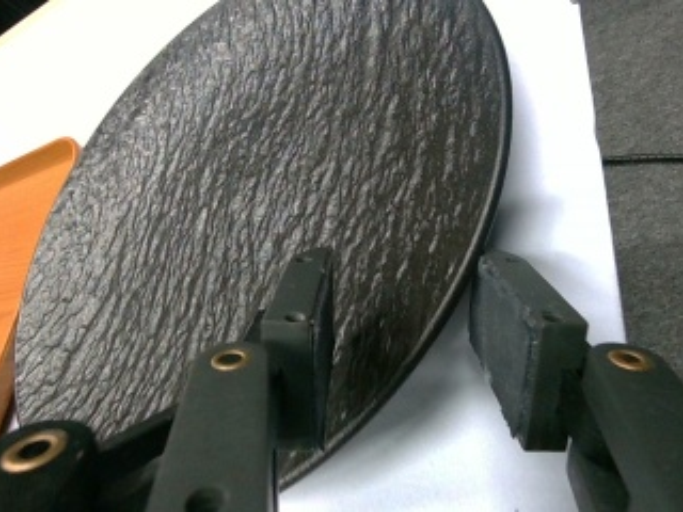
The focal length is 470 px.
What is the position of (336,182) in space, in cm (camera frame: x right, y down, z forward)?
(-0.1, -2.1, 13.2)

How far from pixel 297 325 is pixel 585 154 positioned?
0.307 feet

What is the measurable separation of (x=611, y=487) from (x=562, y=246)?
66 mm

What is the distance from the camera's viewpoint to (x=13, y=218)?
293mm

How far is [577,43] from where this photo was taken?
133 mm

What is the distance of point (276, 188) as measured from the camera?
0.498 ft

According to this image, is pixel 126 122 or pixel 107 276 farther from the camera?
pixel 126 122

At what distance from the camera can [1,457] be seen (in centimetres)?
5.6

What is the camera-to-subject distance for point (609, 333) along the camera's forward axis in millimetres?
101

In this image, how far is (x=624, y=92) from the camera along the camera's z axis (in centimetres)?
80.9

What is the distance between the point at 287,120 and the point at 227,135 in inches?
1.16

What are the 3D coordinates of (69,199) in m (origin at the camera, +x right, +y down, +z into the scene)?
(-0.125, -0.026, 0.219)

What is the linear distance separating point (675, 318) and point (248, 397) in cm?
76.2

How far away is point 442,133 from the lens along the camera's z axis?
0.109m

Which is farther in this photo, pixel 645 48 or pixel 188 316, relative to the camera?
pixel 645 48

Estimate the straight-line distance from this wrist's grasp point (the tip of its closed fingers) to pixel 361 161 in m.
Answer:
0.038

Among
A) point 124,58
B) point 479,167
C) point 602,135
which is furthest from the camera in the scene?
point 602,135

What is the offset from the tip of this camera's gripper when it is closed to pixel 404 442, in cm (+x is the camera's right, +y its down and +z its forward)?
(0.2, 4.2, 0.6)

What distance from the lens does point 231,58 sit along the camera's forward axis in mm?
195

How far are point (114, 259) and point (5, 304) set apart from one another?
0.358ft

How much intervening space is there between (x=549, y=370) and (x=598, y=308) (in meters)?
0.046

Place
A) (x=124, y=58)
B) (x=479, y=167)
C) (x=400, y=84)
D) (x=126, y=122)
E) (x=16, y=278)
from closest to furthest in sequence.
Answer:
(x=479, y=167) → (x=400, y=84) → (x=126, y=122) → (x=16, y=278) → (x=124, y=58)

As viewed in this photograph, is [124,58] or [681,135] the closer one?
[124,58]

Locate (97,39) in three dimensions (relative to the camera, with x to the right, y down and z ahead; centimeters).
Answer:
(-18.5, -16.5, 35.9)

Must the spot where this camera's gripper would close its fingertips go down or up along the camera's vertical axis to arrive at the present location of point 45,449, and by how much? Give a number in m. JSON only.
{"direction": "down", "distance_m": 0.018}

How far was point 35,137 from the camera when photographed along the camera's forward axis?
34.7 centimetres

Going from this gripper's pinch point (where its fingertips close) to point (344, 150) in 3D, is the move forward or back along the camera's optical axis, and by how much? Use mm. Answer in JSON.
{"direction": "forward", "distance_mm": 25}
